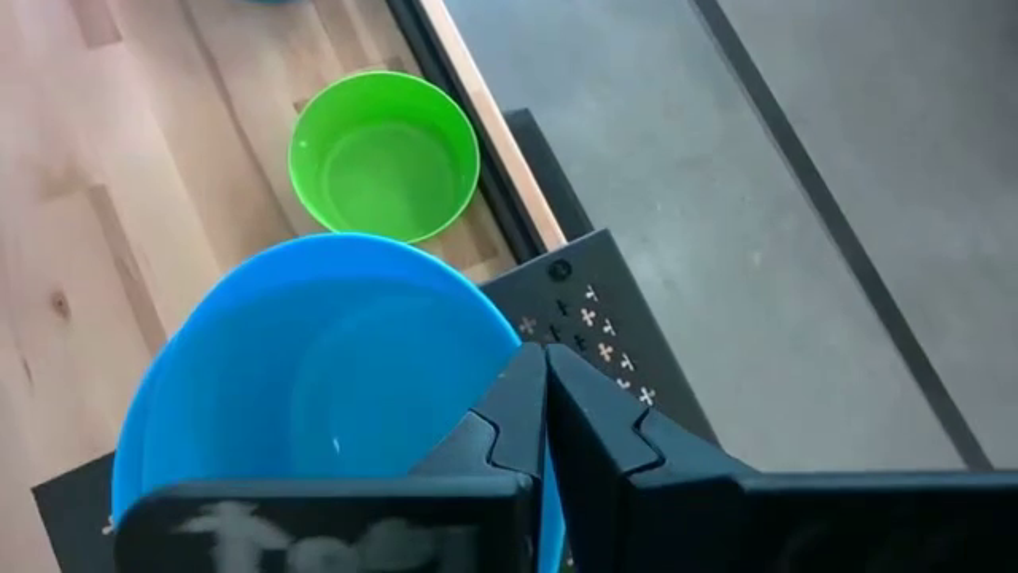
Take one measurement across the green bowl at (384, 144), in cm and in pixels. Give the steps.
Actual span ≈ 11.9 cm
Opposite edges: (291, 139), (478, 169)
Apparent span = √((478 − 291)² + (169 − 139)²) = 189 px
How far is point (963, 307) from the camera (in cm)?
148.7
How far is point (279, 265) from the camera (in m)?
0.15
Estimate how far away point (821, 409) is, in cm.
134.6
